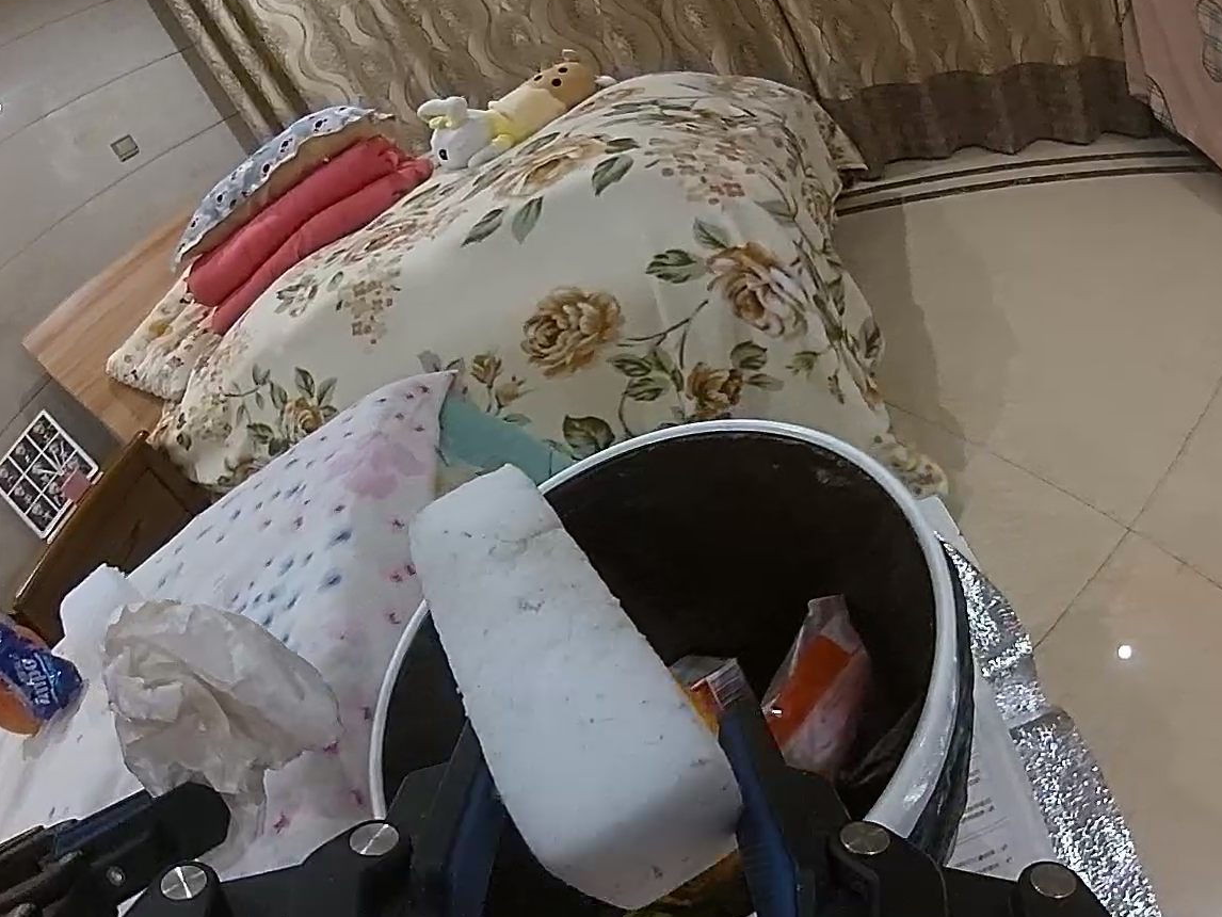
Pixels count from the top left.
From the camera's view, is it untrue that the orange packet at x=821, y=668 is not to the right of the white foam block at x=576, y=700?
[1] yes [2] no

1

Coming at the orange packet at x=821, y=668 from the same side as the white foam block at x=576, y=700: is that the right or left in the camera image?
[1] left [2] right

1

